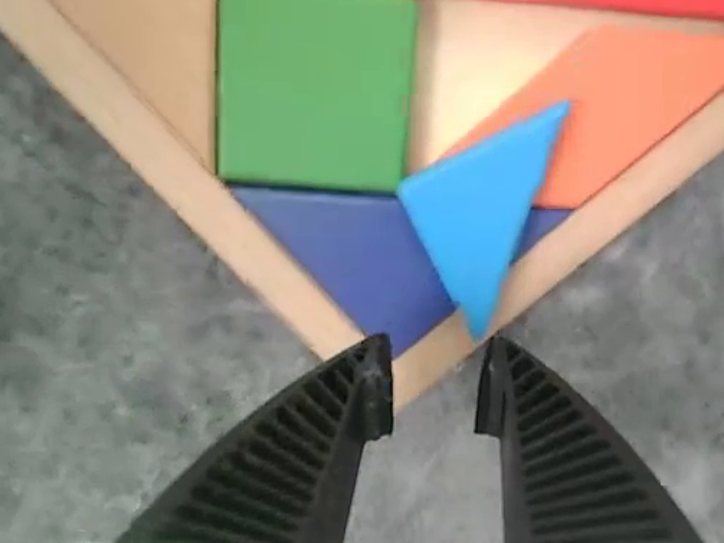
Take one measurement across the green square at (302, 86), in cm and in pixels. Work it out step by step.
True span ≈ 3.5 cm
Endpoints: (220, 80), (409, 95)
Span in pixels = sqrt((409 - 220)^2 + (95 - 80)^2) = 190 px
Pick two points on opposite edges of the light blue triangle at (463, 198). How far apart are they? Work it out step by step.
True span ≈ 2.4 cm
Endpoints: (408, 178), (524, 221)
Span in pixels = sqrt((524 - 408)^2 + (221 - 178)^2) = 124 px
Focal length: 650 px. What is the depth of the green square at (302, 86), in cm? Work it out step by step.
Distance from the camera = focal length * true span / span in pixels = 650 * 3.5 / 190 = 12.0 cm
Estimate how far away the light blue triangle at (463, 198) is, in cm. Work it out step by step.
Distance from the camera = focal length * true span / span in pixels = 650 * 2.4 / 124 = 12.6 cm
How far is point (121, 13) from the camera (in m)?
0.118
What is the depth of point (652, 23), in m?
0.125
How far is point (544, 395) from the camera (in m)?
0.111
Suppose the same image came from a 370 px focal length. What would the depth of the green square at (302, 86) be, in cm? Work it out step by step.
Distance from the camera = focal length * true span / span in pixels = 370 * 3.5 / 190 = 6.8 cm
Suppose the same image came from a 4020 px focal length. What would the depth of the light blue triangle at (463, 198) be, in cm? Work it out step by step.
Distance from the camera = focal length * true span / span in pixels = 4020 * 2.4 / 124 = 77.8 cm
